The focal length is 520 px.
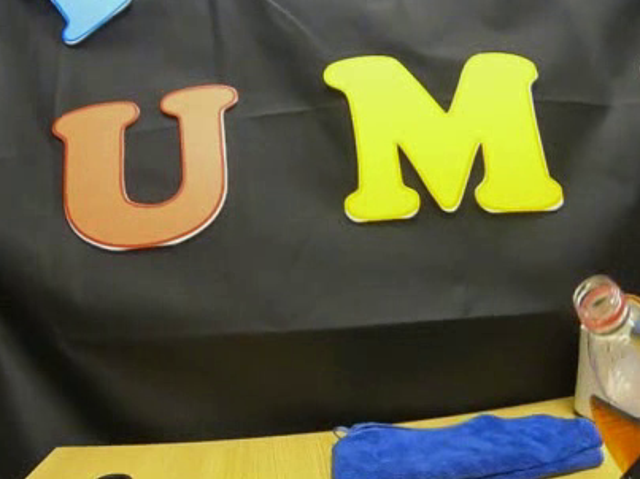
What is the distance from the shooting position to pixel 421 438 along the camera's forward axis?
23.47 inches

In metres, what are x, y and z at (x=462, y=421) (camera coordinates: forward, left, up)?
(0.657, -0.211, -0.279)

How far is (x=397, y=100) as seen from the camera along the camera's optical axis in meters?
0.768

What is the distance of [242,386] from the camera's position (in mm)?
711

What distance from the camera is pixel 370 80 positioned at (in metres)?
0.773

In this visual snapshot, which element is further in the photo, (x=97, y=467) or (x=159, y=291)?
(x=159, y=291)

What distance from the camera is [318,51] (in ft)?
2.569

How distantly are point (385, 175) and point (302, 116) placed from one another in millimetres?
161

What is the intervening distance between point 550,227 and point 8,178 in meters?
0.875

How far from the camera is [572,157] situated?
0.755 m

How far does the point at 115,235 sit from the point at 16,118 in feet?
1.080

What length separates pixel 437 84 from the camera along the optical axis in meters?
0.772

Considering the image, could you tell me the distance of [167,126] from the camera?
0.772 m

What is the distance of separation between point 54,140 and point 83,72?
0.154 meters

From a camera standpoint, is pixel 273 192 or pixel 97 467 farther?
pixel 273 192

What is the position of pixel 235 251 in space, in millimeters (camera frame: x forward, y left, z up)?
(733, 121, -18)
